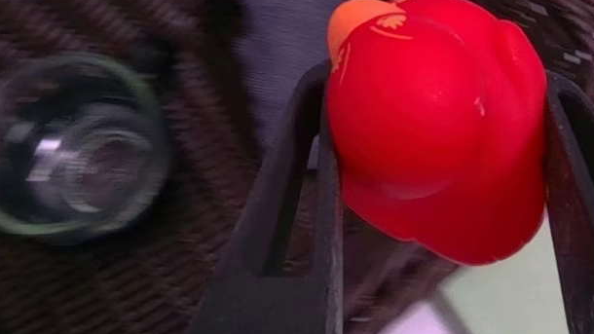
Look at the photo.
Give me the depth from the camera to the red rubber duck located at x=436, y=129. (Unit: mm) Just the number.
95
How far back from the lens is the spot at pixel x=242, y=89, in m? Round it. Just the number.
0.31
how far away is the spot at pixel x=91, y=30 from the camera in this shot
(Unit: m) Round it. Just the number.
0.30
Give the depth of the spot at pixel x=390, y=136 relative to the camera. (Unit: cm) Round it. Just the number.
10
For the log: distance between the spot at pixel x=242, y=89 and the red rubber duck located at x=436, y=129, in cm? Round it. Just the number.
22
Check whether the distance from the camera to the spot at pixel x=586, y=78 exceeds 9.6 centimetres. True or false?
True.
